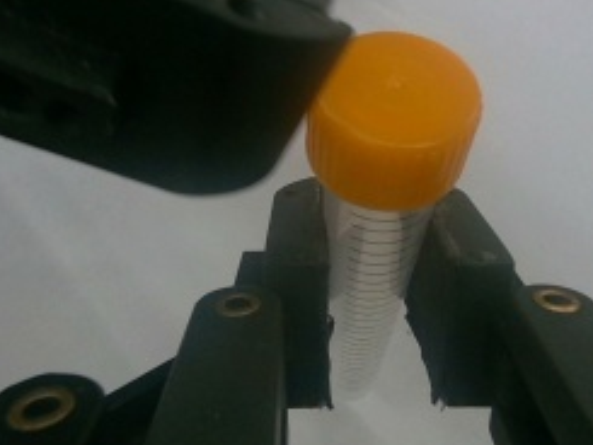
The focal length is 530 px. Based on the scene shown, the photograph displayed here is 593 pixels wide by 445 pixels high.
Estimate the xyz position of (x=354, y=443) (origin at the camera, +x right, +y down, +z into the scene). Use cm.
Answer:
(1.8, 7.0, 16.4)

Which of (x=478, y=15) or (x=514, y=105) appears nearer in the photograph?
(x=514, y=105)

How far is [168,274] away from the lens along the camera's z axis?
20.1cm

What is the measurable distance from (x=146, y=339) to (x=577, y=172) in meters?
0.189

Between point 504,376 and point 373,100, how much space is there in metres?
0.047

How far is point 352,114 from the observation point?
2.10 inches

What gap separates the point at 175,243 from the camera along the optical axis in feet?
0.687

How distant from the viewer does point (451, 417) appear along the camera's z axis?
167 mm

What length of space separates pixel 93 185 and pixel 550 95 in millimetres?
216

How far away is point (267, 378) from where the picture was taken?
2.35 inches

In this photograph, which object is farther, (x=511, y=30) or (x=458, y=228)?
(x=511, y=30)

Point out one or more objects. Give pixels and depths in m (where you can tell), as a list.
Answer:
- tube (371, 291)
- orange cap (395, 119): 0.053 m

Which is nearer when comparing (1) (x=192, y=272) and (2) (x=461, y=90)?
(2) (x=461, y=90)

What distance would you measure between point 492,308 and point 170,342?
135 mm

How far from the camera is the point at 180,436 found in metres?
0.052

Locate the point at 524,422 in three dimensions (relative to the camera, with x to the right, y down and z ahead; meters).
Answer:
(0.031, 0.027, 0.069)

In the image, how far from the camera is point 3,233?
21.5 centimetres

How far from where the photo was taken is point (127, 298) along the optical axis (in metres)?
0.196
